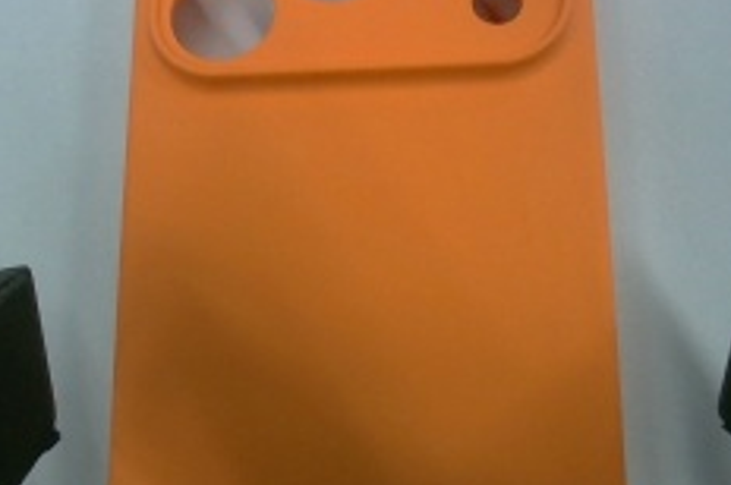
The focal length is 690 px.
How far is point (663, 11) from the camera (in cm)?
11.7
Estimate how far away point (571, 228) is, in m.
0.100
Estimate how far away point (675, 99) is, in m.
0.114
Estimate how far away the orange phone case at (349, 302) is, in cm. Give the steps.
Physical span ≈ 7.3 cm
Endpoints: (121, 302), (612, 302)
Apparent span = 612 − 121 = 491 px
Distance from the camera = focal length × physical span / apparent span = 690 × 7.3 / 491 = 10.3 cm
